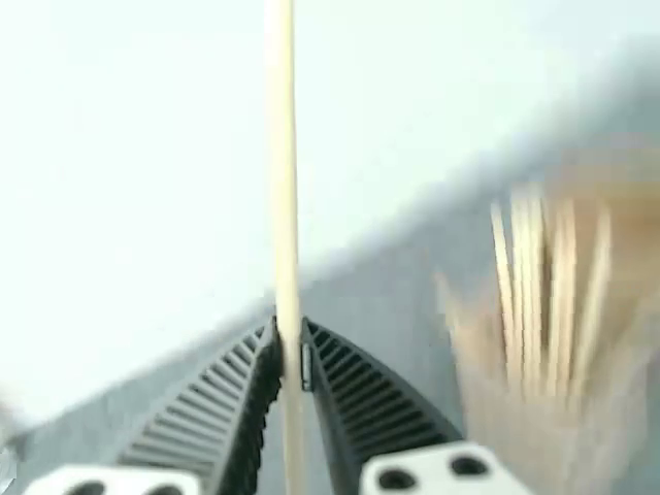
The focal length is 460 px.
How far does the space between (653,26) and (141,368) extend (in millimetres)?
724

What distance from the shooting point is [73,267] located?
0.475 m

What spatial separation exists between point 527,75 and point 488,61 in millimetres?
67

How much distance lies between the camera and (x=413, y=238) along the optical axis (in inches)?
19.08

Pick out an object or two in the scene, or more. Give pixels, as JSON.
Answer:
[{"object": "chopstick", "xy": [281, 155]}]

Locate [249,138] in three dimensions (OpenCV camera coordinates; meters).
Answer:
(-0.080, -0.111, 0.472)

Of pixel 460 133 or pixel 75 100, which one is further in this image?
pixel 460 133

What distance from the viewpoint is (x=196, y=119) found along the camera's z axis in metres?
0.439

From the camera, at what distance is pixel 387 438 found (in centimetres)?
8.4

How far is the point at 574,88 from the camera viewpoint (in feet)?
1.814

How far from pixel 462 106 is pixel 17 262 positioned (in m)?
0.494

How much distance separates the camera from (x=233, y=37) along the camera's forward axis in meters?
0.412

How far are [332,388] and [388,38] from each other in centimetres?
42.6

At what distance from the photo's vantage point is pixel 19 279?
459mm

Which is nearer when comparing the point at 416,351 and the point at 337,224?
the point at 416,351

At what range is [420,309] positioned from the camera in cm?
42.3

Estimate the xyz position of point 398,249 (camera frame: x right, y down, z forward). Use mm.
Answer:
(72, 0, 481)
